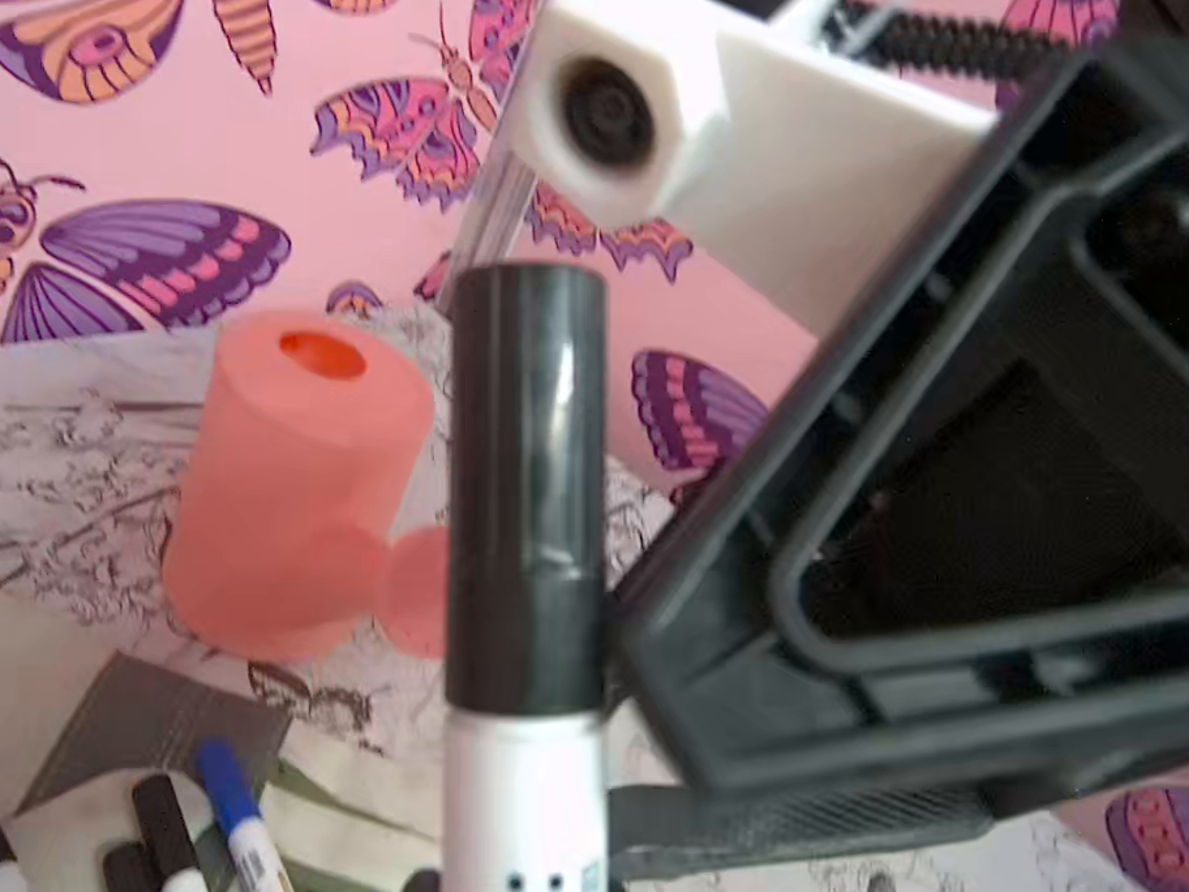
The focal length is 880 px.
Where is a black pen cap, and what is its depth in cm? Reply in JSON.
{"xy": [522, 475], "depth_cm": 7.0}
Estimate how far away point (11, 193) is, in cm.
47.0
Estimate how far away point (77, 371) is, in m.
0.507
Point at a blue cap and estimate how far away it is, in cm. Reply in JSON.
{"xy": [228, 788], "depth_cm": 31.7}
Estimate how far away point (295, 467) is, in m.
0.346
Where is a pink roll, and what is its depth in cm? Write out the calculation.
Location: (296, 475)
Opposite edges: (180, 489), (408, 489)
Size in pixels = 408 - 180 = 228 px
True size ≈ 9.8 cm
Depth = focal length · true size / size in pixels = 880 · 9.8 / 228 = 37.8 cm
